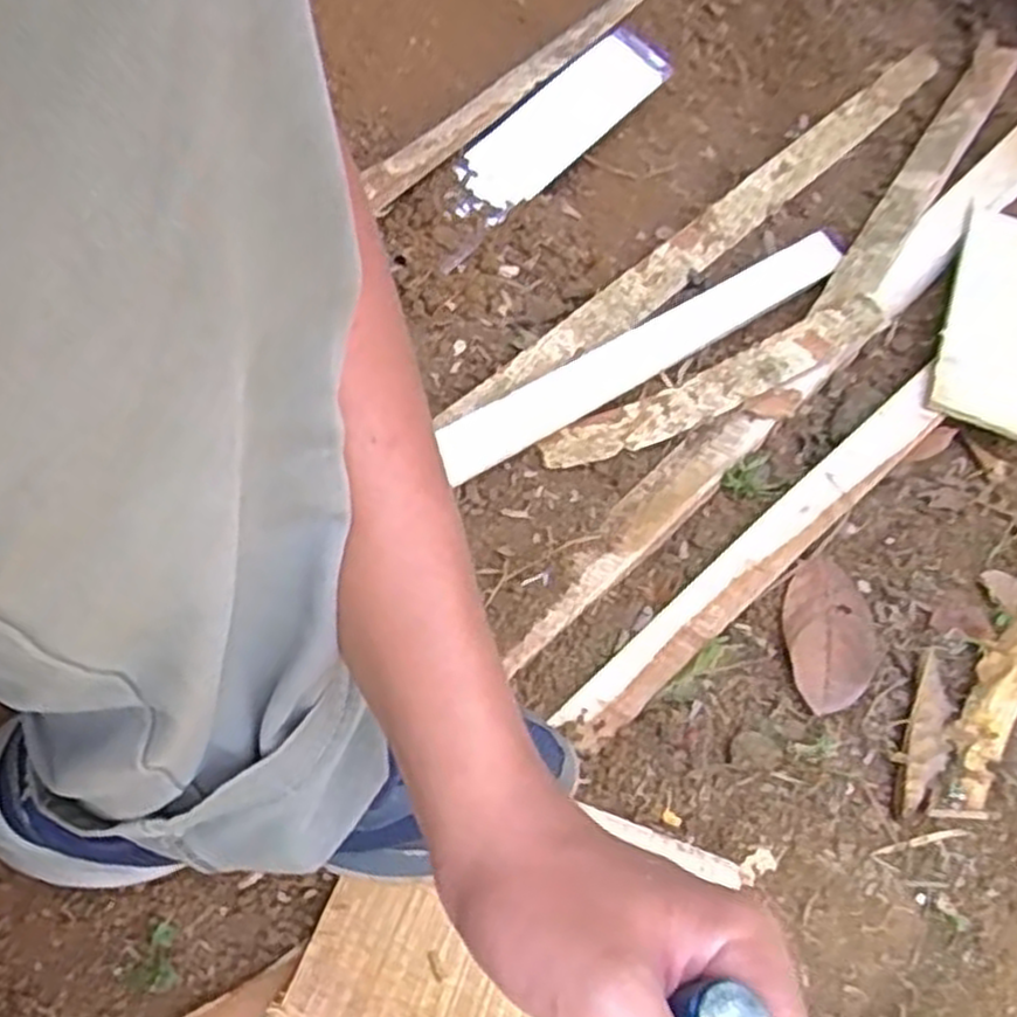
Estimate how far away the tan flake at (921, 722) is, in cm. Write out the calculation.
Endpoints: (936, 650), (899, 817)
True size ~ 10.6 cm
Apparent size = sqrt((936 - 899)**2 + (817 - 650)**2) = 171 px
Focal length ~ 910 px
Depth = focal length * true size / apparent size = 910 * 10.6 / 171 = 56.4 cm
